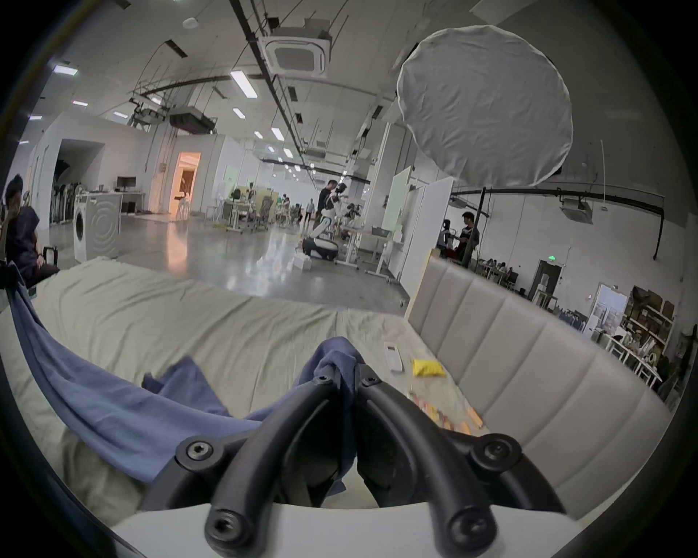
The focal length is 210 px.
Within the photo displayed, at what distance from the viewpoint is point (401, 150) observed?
5.194 m

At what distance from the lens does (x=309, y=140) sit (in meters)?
6.847

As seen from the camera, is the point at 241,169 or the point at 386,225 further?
the point at 241,169

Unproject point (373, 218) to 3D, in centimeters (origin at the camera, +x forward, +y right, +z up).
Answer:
(548.1, 66.2, 166.6)

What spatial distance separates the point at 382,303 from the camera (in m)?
2.552

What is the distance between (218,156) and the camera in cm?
510.1

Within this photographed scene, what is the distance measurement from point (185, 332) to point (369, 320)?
0.731 metres

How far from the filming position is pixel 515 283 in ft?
21.361

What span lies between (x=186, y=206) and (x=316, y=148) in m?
5.147

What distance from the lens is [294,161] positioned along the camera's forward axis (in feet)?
21.843

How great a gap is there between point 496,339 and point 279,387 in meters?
0.597

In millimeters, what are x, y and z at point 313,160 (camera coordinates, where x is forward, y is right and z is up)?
(6759, -1339, 4399)

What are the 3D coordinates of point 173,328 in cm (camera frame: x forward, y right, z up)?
(48.7, -55.6, -15.7)

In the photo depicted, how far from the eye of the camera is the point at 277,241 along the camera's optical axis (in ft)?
15.317

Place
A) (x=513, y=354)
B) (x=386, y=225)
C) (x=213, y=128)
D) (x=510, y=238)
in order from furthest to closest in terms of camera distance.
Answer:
(x=510, y=238)
(x=213, y=128)
(x=386, y=225)
(x=513, y=354)

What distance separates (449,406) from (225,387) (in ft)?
1.957

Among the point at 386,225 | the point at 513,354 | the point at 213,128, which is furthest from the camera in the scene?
the point at 213,128

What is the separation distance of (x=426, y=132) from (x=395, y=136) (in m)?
5.550

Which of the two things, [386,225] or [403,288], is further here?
[386,225]

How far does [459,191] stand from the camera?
812.9 cm

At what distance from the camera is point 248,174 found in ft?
20.261

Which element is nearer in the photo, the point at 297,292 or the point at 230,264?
the point at 297,292

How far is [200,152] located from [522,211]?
12026 mm
